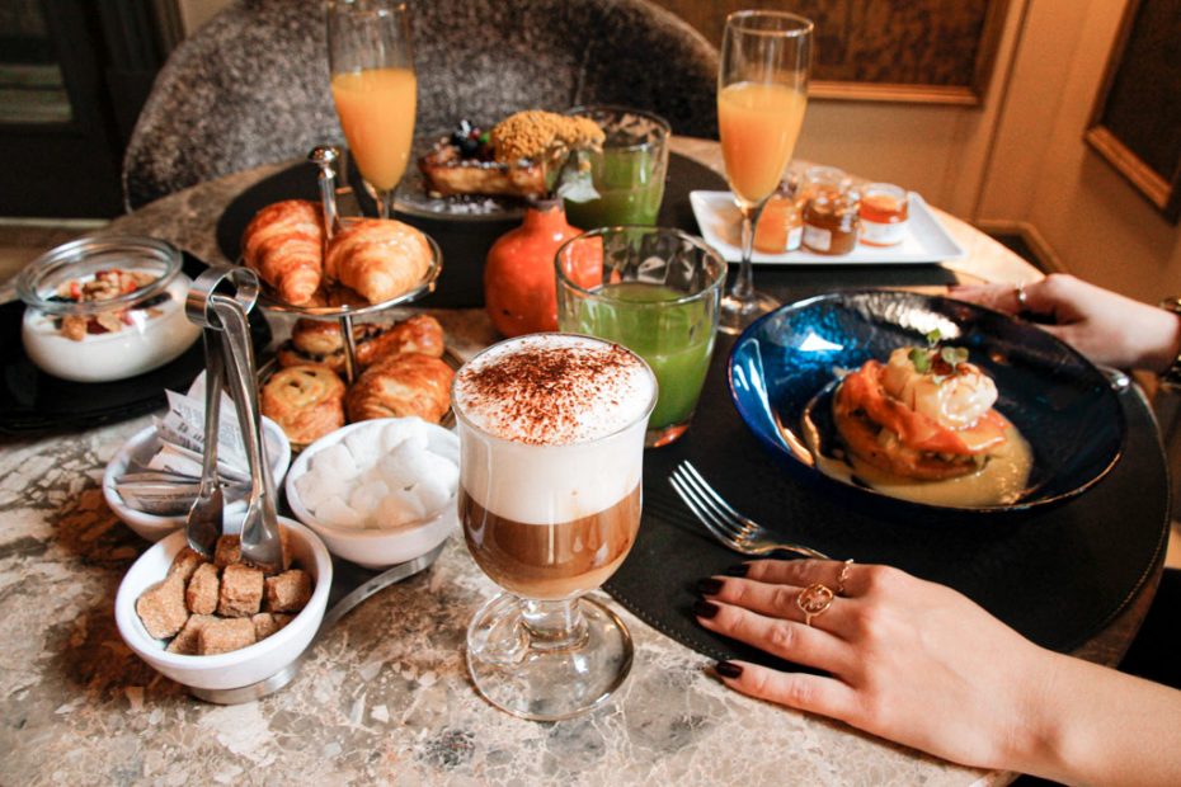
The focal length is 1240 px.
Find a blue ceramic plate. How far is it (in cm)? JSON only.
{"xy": [893, 321], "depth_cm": 80.1}
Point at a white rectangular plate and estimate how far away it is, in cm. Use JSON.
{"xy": [906, 253], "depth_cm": 93.1}
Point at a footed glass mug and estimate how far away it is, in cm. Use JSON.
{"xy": [551, 513], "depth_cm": 54.0}
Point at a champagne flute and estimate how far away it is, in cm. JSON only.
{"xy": [758, 128], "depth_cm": 84.0}
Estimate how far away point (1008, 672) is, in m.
0.55
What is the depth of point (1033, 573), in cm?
63.4
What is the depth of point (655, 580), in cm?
63.0
